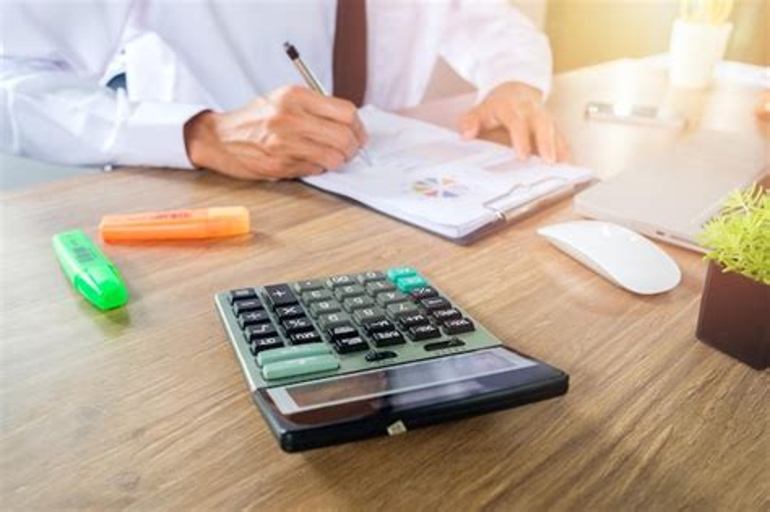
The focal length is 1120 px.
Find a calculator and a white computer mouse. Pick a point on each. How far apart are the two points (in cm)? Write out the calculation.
Calculator: at (371, 358), depth ≈ 59.1 cm
White computer mouse: at (616, 256), depth ≈ 71.5 cm
Offset across the image ≈ 16.4 cm
Depth offset = 71.5 - 59.1 = 12.4 cm
Straight-line distance = √(offset across the image² + depth offset²) = √(16.4² + 12.4²) = 20.6 cm
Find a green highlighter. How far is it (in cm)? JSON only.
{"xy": [90, 270], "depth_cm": 68.0}
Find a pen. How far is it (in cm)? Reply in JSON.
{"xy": [315, 85], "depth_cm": 92.9}
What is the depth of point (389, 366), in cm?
58.6
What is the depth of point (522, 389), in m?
0.564
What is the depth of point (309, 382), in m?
0.569
